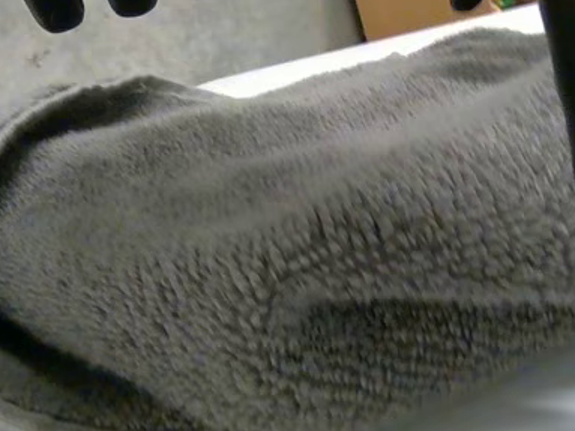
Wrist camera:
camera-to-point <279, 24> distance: 42 inches.
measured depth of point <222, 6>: 37 inches.
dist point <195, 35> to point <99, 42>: 7 inches.
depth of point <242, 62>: 38 inches.
